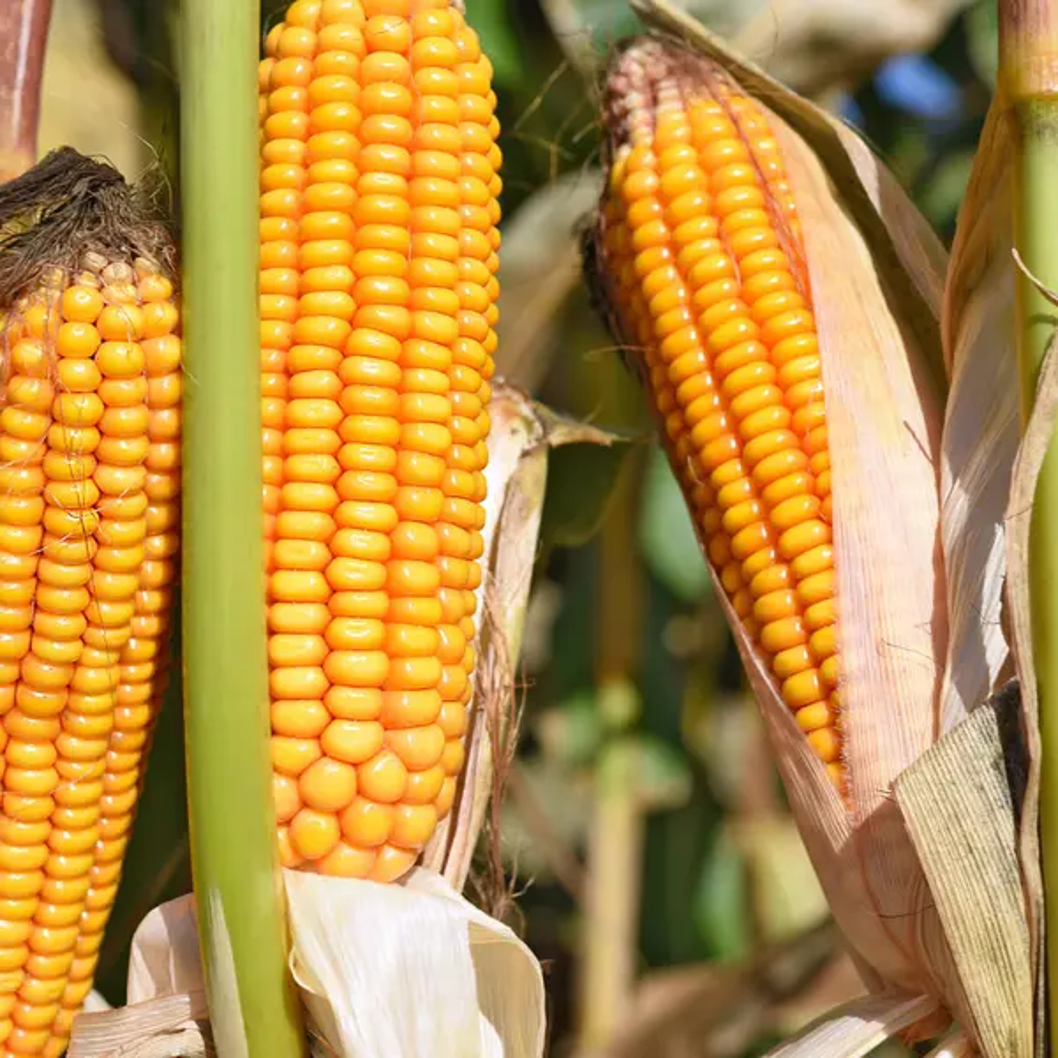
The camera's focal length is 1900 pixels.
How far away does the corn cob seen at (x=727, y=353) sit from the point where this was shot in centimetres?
41.3
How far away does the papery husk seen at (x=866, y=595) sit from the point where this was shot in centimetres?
39.4
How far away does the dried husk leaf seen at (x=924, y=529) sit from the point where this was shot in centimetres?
39.9
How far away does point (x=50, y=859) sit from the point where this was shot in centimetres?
37.3
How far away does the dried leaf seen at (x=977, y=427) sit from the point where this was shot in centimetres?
40.0
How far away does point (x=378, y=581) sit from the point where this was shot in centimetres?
35.5
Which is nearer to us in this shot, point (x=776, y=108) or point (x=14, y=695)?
point (x=14, y=695)
